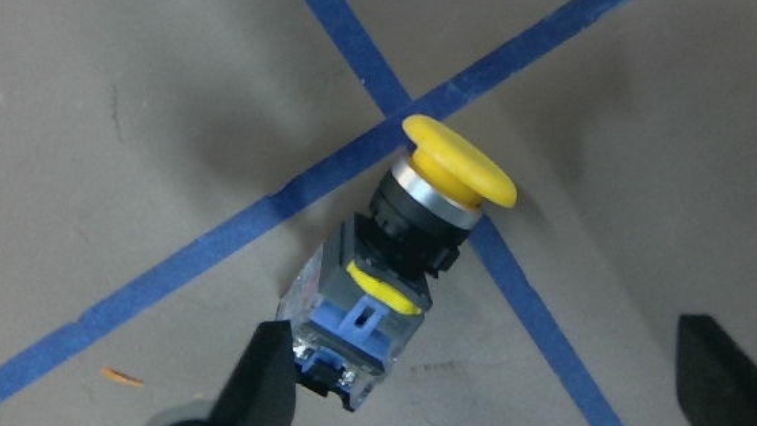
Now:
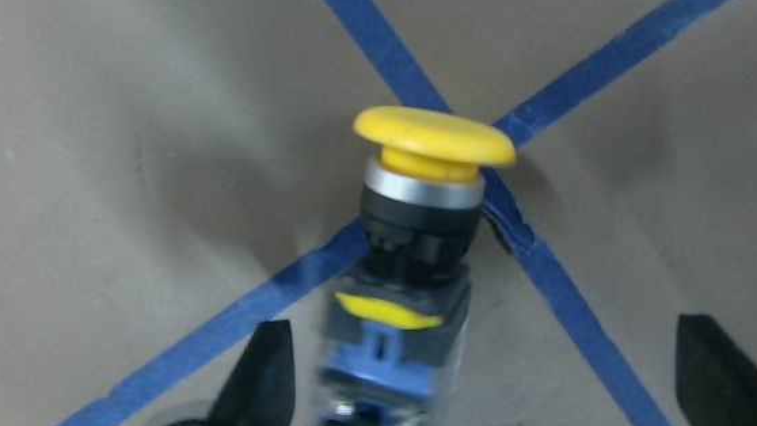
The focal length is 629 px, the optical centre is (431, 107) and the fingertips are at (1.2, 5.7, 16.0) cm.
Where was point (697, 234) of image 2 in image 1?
[614, 197]
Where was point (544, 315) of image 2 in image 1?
[474, 263]
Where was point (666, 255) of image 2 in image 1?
[586, 215]
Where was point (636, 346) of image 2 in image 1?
[557, 297]
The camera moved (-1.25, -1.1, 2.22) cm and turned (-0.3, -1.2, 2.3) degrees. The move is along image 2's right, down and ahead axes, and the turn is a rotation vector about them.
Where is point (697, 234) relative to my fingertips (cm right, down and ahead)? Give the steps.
Match in image 1: (614, 197)
Lens distortion: small
Corrected for the turn = (614, 197) rotated by (0.3, 1.2, -2.3) degrees = (632, 186)
Disparity in x = 632 − 697 = -65 px
Pixels from centre = 632 − 431 = 201 px
Depth = (focal length × move right − pixels from centre × move ahead) ÷ disparity = (629 × (-1.25) − 201 × 2.22) ÷ (-65) = (-786.25 − 446.22) ÷ (-65) = -1232.47 ÷ (-65) = 19.0 cm
Right of the camera = (x − centre x) × depth ÷ focal length = (697 − 431) × 19.0 ÷ 629 = 8.0 cm
Down from the camera = (y − centre y) × depth ÷ focal length = (234 − 107) × 19.0 ÷ 629 = 3.8 cm
Offset = (right, down, depth) − fingertips = (8.0, 3.8, 19.0) − (1.2, 5.7, 16.0) = (6.8, -1.9, 3.0) cm
Between the fingers? no
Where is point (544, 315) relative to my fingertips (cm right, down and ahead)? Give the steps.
Match in image 1: (474, 263)
Lens distortion: small
Corrected for the turn = (474, 263) rotated by (0.3, 1.2, -2.3) degrees = (493, 258)
Disparity in y = 258 − 315 = -57 px
Pixels from centre = 258 − 107 = 151 px
Depth = (focal length × move down − pixels from centre × move ahead) ÷ disparity = (629 × (-1.1) − 151 × 2.22) ÷ (-57) = (-691.9 − 335.22) ÷ (-57) = -1027.12 ÷ (-57) = 18.0 cm
Right of the camera = (x − centre x) × depth ÷ focal length = (544 − 431) × 18.0 ÷ 629 = 3.2 cm
Down from the camera = (y − centre y) × depth ÷ focal length = (315 − 107) × 18.0 ÷ 629 = 6.0 cm
Offset = (right, down, depth) − fingertips = (3.2, 6.0, 18.0) − (1.2, 5.7, 16.0) = (2.0, 0.3, 2.0) cm
Between the fingers? no
